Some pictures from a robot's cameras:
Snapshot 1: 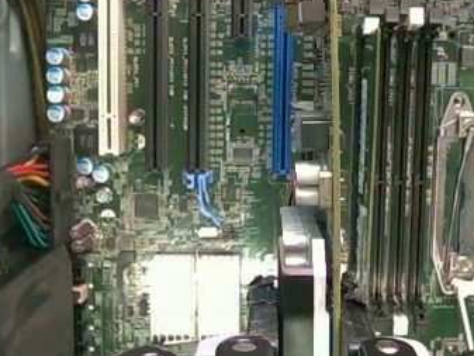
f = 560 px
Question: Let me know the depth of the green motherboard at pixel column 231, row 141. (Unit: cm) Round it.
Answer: About 27 cm

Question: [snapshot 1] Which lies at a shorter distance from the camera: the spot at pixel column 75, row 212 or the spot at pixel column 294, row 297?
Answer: The spot at pixel column 294, row 297

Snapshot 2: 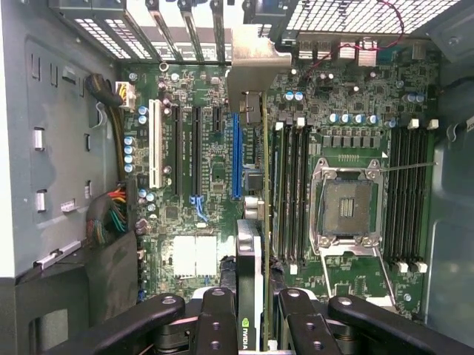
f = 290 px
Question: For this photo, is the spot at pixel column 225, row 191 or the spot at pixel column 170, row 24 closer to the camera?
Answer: The spot at pixel column 170, row 24

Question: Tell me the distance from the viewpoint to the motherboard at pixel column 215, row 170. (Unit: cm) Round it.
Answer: About 30 cm

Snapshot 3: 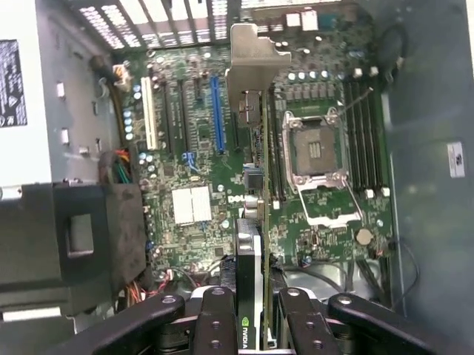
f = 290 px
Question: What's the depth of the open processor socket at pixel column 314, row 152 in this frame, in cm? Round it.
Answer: About 36 cm

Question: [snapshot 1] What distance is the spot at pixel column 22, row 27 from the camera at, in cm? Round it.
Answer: About 26 cm

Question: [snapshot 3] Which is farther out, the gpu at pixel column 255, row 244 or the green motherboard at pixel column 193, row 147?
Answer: The green motherboard

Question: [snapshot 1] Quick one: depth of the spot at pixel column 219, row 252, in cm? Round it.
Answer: About 28 cm

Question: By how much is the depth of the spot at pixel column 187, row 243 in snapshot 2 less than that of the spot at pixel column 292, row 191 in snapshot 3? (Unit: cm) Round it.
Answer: 6 cm

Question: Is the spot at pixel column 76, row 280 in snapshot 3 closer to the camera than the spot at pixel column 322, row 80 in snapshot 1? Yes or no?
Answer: Yes

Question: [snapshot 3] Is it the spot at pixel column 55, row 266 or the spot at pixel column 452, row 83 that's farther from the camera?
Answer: The spot at pixel column 452, row 83

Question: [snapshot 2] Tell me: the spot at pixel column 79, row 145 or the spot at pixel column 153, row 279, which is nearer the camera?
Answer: The spot at pixel column 79, row 145

